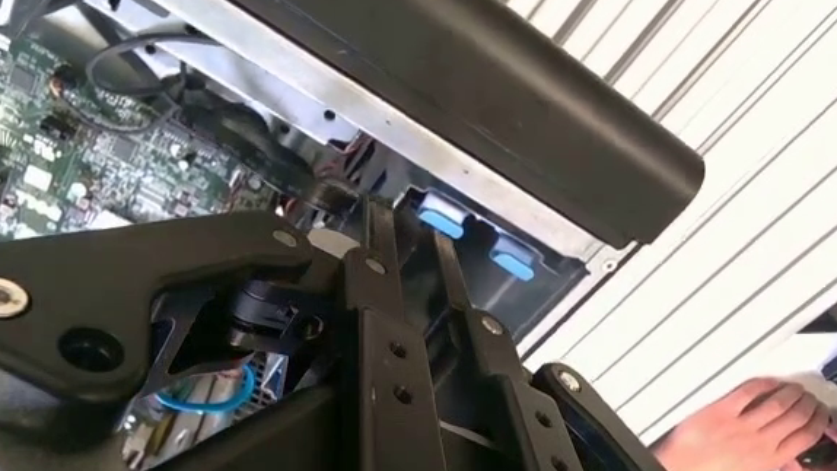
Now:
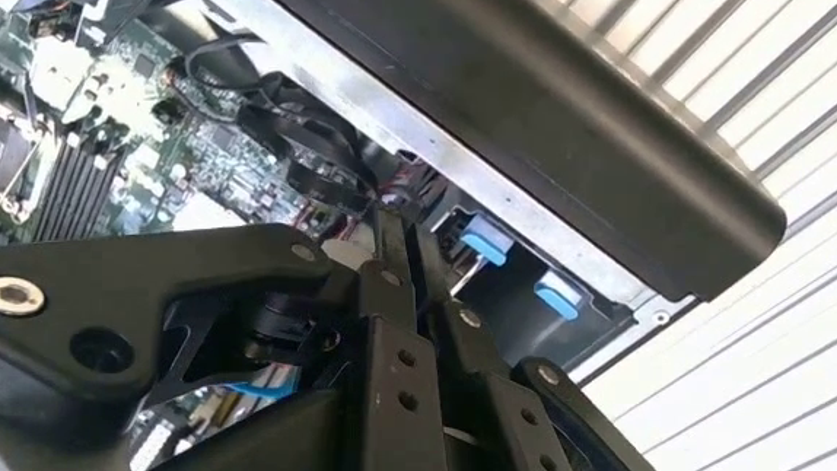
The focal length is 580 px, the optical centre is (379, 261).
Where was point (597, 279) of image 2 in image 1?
[550, 237]
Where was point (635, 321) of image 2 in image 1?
[587, 272]
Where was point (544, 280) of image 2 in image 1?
[498, 246]
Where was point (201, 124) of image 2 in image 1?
[98, 137]
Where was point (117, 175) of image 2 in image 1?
[3, 203]
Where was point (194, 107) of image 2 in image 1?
[88, 119]
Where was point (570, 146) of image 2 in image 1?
[521, 115]
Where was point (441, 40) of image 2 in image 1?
[391, 21]
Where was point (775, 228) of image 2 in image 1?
[697, 171]
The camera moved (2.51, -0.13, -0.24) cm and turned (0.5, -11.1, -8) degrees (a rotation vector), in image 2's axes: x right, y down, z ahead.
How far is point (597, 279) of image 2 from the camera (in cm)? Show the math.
In image 1: (550, 237)
Lens distortion: small
Corrected for the turn = (550, 237) rotated by (-0.5, 11.1, 8) degrees = (682, 275)
Disparity in x = 682 − 597 = 85 px
Pixels from centre = 682 − 379 = 303 px
Depth = (focal length × move right − pixels from centre × move ahead) / disparity = (580 × 2.51 − 303 × (-0.24)) / 85 = (1455.8 − (-72.72)) / 85 = 1528.52 / 85 = 18.0 cm
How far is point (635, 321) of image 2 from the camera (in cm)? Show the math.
In image 1: (587, 272)
Lens distortion: small
Corrected for the turn = (587, 272) rotated by (-0.5, 11.1, 8) degrees = (720, 318)
Disparity in x = 720 − 635 = 85 px
Pixels from centre = 720 − 379 = 341 px
Depth = (focal length × move right − pixels from centre × move ahead) / disparity = (580 × 2.51 − 341 × (-0.24)) / 85 = (1455.8 − (-81.84)) / 85 = 1537.64 / 85 = 18.1 cm
